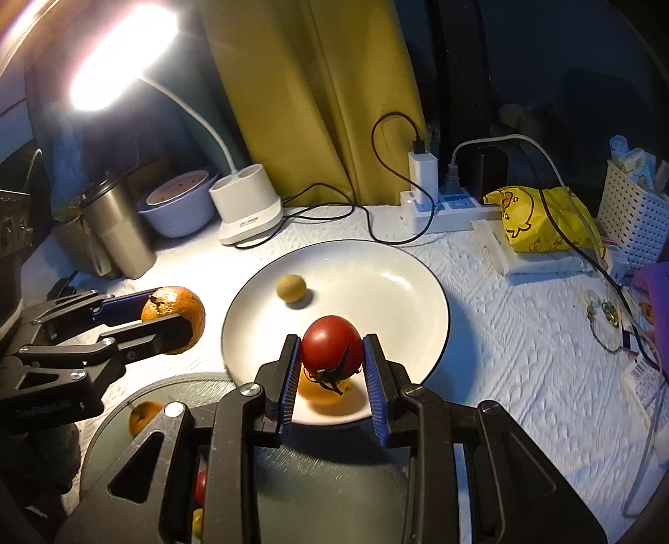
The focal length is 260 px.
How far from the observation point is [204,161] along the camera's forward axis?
0.412 m

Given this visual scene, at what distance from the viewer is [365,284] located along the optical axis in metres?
0.235

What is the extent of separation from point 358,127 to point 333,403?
30.3 cm

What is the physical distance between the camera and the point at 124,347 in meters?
0.085

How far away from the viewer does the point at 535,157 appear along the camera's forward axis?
0.260 m

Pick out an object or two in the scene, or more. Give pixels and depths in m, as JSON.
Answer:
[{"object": "steel tumbler", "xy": [115, 230], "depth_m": 0.269}, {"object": "lilac bowl", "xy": [180, 209], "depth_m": 0.333}, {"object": "red tomato", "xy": [331, 346], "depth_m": 0.109}, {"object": "small tan round fruit", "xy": [292, 288], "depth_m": 0.227}, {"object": "power strip", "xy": [439, 209], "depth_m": 0.279}]

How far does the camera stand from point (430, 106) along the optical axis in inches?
11.43

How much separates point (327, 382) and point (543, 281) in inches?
9.42

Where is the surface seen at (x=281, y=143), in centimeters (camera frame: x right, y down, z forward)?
(-7.1, -18.5, 32.7)

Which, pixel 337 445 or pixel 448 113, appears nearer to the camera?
pixel 337 445

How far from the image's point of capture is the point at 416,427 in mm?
64

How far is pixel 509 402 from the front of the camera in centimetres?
13.2

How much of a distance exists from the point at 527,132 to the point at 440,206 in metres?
0.221

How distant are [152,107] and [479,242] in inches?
23.36

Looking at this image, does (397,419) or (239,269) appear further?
(239,269)

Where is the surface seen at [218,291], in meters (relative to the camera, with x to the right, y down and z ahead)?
(-0.130, 0.019, 0.278)

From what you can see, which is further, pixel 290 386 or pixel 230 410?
pixel 290 386

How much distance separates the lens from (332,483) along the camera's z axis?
11.9cm
